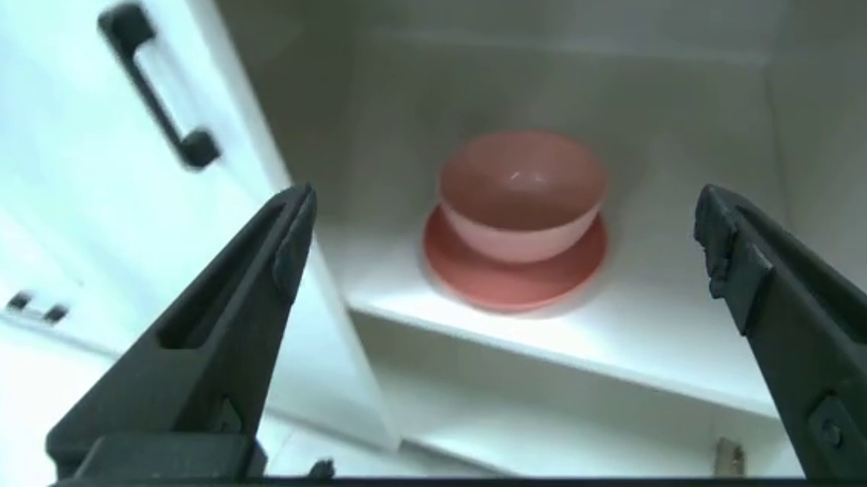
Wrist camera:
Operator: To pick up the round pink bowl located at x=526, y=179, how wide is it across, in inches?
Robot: Maybe 5.3 in.
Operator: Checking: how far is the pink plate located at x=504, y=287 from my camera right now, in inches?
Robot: About 16.2 in from the camera.
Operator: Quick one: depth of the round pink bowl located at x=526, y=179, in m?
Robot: I'd say 0.474 m.
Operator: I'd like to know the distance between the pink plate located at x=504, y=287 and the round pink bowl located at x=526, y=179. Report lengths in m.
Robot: Looks like 0.114 m.
